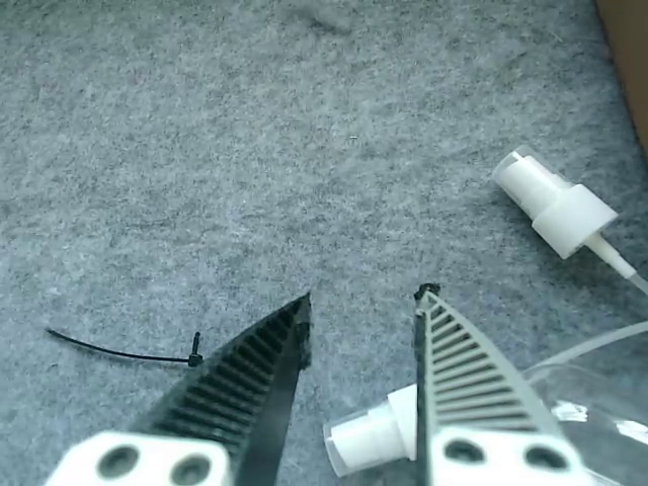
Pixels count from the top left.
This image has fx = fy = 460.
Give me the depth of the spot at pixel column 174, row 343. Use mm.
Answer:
192mm
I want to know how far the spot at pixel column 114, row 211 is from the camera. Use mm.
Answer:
219mm
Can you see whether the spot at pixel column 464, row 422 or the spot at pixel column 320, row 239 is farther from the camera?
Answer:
The spot at pixel column 320, row 239
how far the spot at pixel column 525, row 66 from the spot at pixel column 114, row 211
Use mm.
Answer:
198mm
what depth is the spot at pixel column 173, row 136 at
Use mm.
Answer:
225mm
